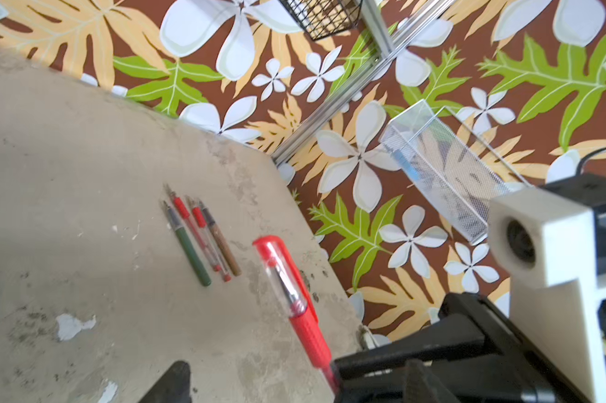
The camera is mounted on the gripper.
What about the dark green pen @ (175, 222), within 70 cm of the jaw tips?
yes

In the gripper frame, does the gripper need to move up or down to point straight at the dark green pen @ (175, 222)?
down

